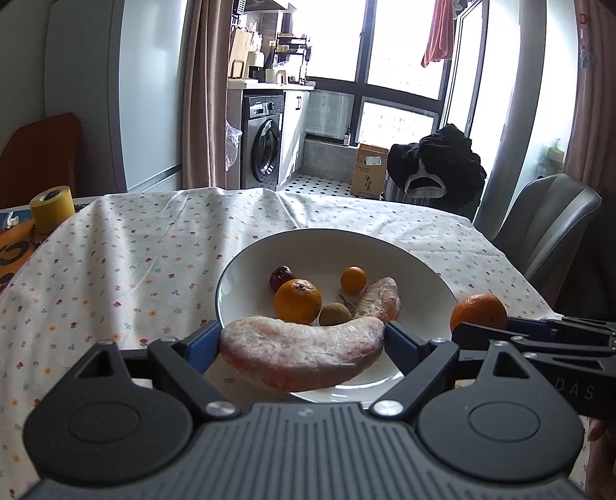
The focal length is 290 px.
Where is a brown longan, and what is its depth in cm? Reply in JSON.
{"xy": [335, 314], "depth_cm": 21.9}
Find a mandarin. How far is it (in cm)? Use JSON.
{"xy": [297, 301], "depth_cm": 22.1}
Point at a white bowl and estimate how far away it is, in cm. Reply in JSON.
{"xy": [414, 282], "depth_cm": 26.9}
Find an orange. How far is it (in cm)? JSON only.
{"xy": [478, 310], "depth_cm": 15.6}
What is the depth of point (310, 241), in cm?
29.6
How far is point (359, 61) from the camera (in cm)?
216.3
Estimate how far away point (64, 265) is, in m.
0.252
